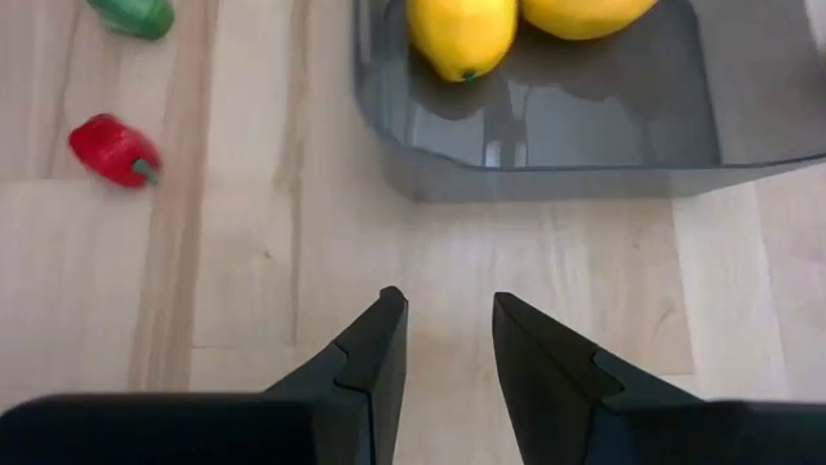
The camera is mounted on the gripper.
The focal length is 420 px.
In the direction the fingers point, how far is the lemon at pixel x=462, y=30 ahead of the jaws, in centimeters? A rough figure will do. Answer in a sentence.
The gripper's remaining advance to be level with the lemon at pixel x=462, y=30 is 10 centimeters.

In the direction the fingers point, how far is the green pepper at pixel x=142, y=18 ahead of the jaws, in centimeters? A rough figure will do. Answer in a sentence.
The gripper's remaining advance to be level with the green pepper at pixel x=142, y=18 is 13 centimeters.

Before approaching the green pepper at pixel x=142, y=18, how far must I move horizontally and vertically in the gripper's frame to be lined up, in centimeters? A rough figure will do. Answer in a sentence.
In gripper coordinates, pointing the fingers straight at the green pepper at pixel x=142, y=18 calls for a shift of 15 centimeters to the left and 8 centimeters up.

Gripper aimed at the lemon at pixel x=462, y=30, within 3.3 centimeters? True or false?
false

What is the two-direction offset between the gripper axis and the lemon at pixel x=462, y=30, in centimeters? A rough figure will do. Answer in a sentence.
The alignment correction needed for the lemon at pixel x=462, y=30 in gripper coordinates is 1 centimeter to the right and 7 centimeters up.

